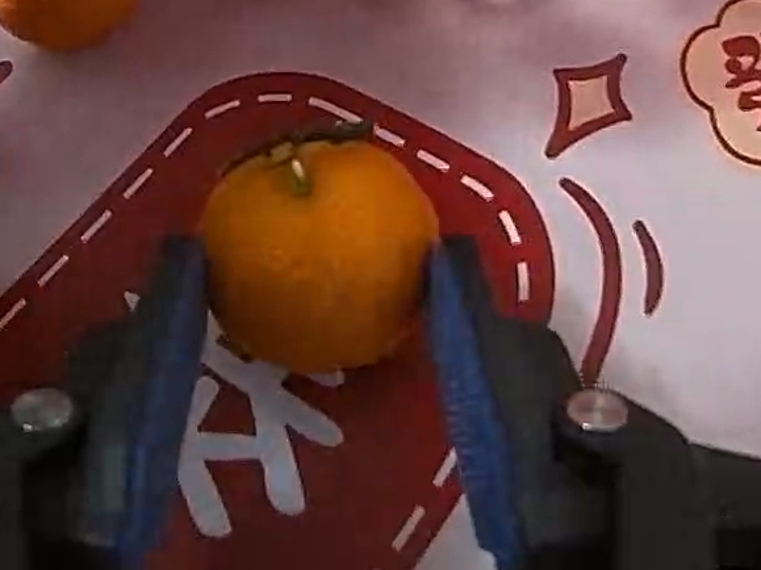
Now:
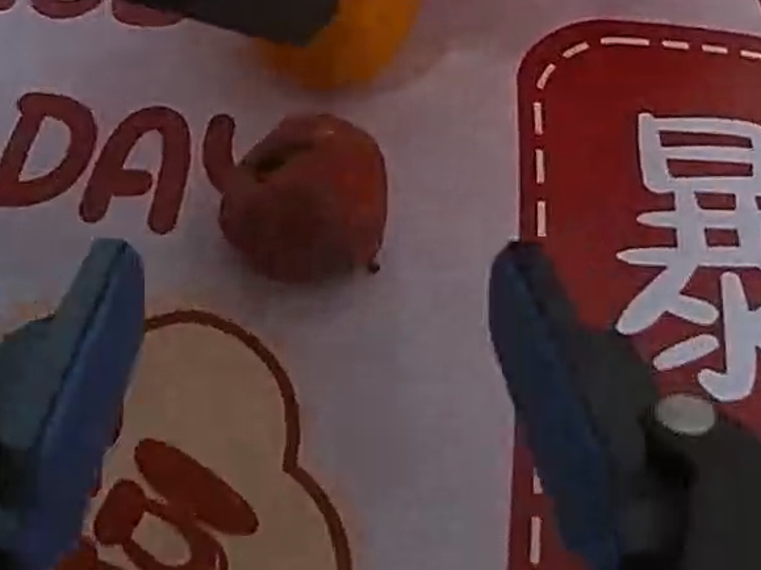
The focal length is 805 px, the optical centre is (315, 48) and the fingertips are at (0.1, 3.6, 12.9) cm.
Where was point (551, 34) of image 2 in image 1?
[263, 74]
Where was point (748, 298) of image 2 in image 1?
[207, 416]
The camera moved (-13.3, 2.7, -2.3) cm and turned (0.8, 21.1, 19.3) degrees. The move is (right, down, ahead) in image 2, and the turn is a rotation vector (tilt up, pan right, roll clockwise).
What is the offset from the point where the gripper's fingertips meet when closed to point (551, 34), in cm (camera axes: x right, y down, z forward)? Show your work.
Same point in image 1: (263, 74)
Lens distortion: small
Without the rotation = (263, 74) rotated by (-0.8, -21.1, -19.3) degrees = (-35, 159)
Disparity in x = -35 − 551 = -586 px
Pixels from centre = -35 − 315 = -350 px
Depth = (focal length × move right − pixels from centre × move ahead) / disparity = (805 × (-13.3) − (-350) × (-2.3)) / (-586) = (-10706.5 − 805) / (-586) = -11511.5 / (-586) = 19.6 cm
Right of the camera ≈ 5.9 cm
Down from the camera ≈ -0.3 cm
From the fingertips = (right, down, depth) − fingertips = (5.9, -0.3, 19.6) − (0.1, 3.6, 12.9) = (5.8, -3.9, 6.7) cm
Would the fingertips close on that exact spot? no
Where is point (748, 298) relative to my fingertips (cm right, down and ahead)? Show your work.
Same point in image 1: (207, 416)
Lens distortion: too large to triangulate
Estimated depth ≈ 14.5 cm
Right of the camera ≈ 9.0 cm
Down from the camera ≈ 5.2 cm
From the fingertips = (right, down, depth) − fingertips = (9.0, 5.2, 14.5) − (0.1, 3.6, 12.9) = (8.9, 1.6, 1.6) cm
Would the fingertips close on that exact spot? no
